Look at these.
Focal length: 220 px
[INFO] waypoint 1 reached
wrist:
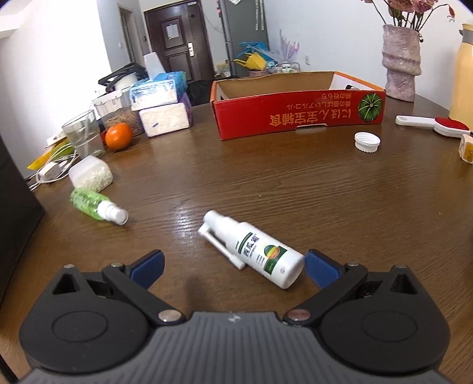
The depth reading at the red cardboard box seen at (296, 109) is 13.2 inches.
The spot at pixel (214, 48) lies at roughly 147.6 inches from the camera.
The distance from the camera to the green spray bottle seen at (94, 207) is 9.2 inches.
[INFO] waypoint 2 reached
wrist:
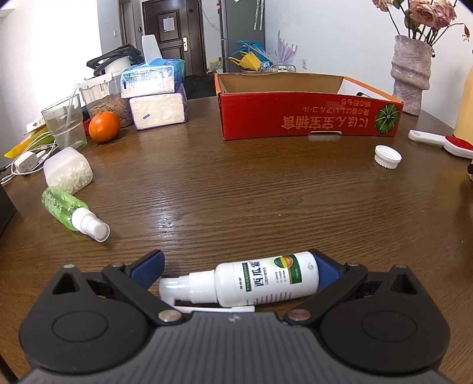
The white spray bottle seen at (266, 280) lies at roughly 4.5 inches from the camera.
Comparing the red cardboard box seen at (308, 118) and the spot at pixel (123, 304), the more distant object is the red cardboard box seen at (308, 118).
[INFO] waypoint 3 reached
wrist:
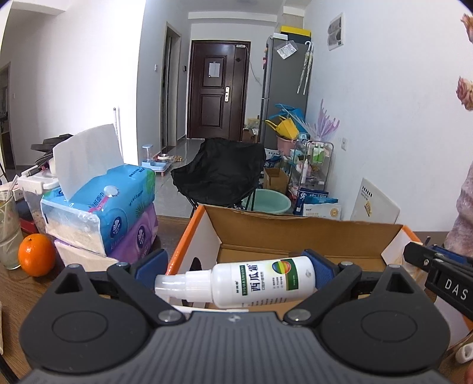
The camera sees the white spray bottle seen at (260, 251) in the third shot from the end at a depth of 5.9 inches.
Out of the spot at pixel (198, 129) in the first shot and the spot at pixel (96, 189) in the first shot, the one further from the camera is the spot at pixel (198, 129) in the first shot.
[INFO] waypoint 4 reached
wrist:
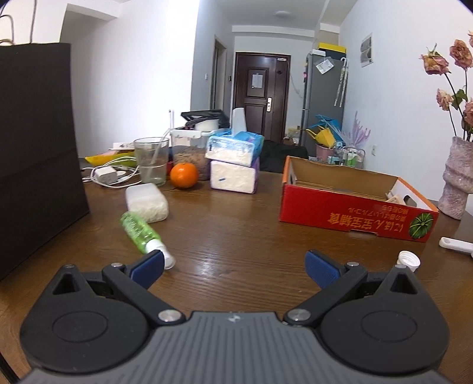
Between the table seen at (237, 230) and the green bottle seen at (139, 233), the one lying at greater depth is the table.
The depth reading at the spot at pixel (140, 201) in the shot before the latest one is 10.2 inches.
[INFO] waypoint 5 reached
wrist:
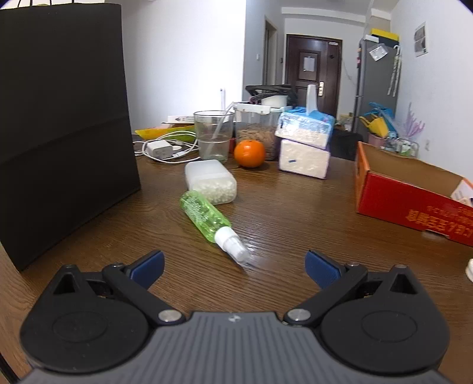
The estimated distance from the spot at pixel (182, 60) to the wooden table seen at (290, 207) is 118.9 inches.
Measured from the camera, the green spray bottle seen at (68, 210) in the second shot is 6.7 inches away.
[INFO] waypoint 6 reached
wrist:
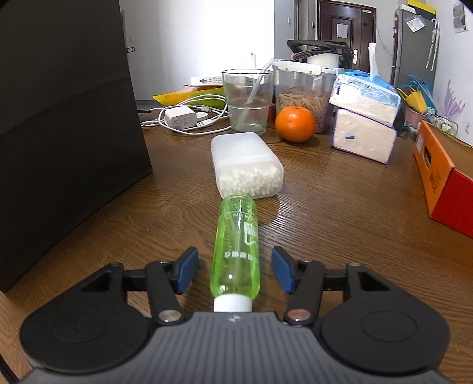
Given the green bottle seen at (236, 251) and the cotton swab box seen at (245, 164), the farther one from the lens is the cotton swab box.
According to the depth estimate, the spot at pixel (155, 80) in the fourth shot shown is 96.9 inches from the camera.
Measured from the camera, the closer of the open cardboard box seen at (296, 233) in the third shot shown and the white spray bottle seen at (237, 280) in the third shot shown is the white spray bottle.
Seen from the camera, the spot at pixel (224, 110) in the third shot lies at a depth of 164.8 inches.
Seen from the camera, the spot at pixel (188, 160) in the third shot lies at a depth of 120.4 inches.
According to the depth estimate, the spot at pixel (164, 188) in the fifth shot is 14.3 inches from the camera.
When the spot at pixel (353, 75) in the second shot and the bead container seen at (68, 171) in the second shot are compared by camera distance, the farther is the spot at pixel (353, 75) in the second shot.
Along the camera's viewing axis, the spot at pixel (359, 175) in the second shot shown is 9.3 inches out.
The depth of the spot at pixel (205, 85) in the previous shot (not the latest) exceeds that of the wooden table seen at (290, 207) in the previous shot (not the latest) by 89.4 inches.
